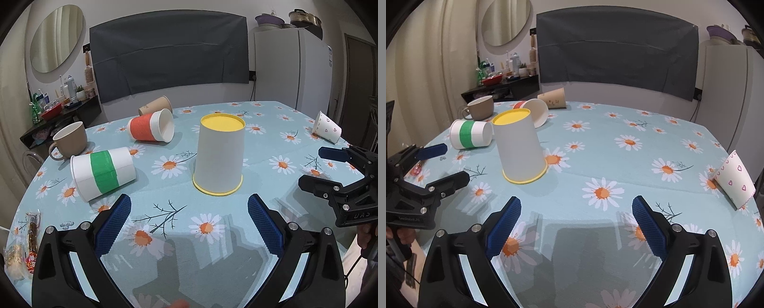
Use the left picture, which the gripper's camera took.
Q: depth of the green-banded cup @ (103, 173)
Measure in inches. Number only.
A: 7
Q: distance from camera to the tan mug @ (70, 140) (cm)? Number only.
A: 26
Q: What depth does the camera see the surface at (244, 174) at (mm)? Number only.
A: 218
